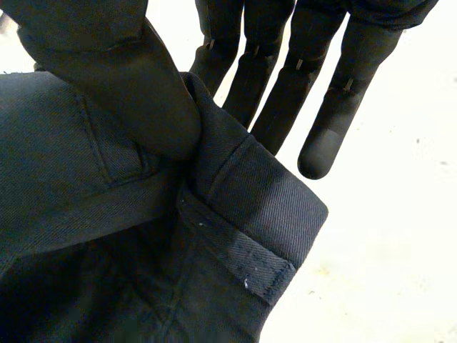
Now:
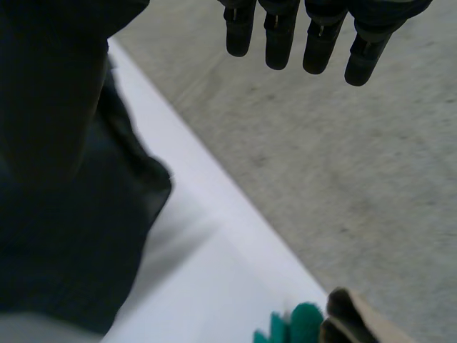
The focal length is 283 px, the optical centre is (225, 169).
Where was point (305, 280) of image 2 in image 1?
out of view
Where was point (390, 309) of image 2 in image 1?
out of view
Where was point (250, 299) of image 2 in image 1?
out of view
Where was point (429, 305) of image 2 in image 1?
out of view
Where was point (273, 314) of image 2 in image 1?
out of view
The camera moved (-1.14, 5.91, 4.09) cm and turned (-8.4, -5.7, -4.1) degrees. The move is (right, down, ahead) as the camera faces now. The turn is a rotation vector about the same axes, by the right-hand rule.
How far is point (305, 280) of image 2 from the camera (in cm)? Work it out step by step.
In image 1: out of view, so can't triangulate
Depth by eye ≈ 51.3 cm
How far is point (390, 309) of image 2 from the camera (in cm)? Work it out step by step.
In image 1: out of view, so can't triangulate
Depth by eye ≈ 51.1 cm
